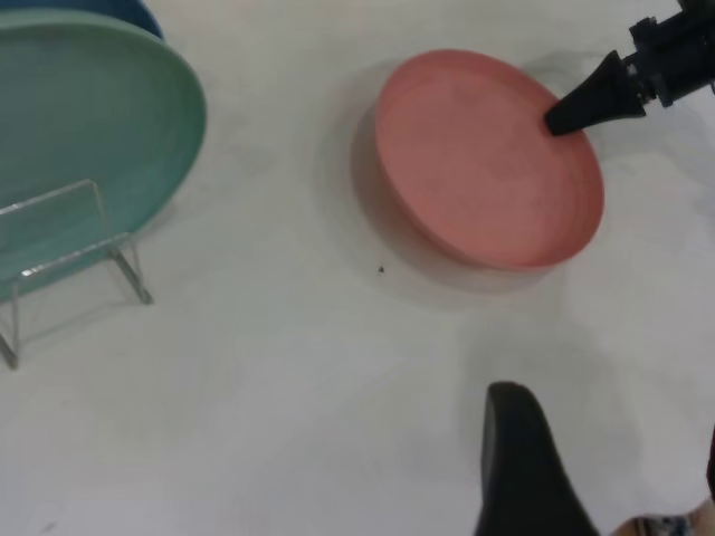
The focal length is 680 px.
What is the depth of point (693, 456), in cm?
53.1
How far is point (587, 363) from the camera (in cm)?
53.3
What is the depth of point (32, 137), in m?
0.333
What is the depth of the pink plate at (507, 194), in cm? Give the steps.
Real span ≈ 20.0 cm
Edges: (408, 62), (564, 259)
Apparent span = sqrt((564 - 408)^2 + (259 - 62)^2) = 251 px
Depth = focal length * real span / apparent span = 680 * 20.0 / 251 = 54.2 cm
